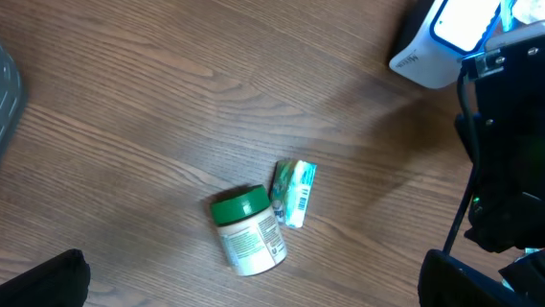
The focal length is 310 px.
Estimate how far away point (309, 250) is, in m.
0.402
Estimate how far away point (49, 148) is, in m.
0.354
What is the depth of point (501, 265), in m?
0.454
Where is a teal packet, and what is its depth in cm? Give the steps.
Position in the image: (294, 172)
Edges: (283, 222), (298, 160)
Span in pixels = √((298 − 283)² + (222 − 160)²) = 64 px
Actual span ≈ 7.1 cm
Depth = focal length × actual span / span in pixels = 310 × 7.1 / 64 = 34.4 cm
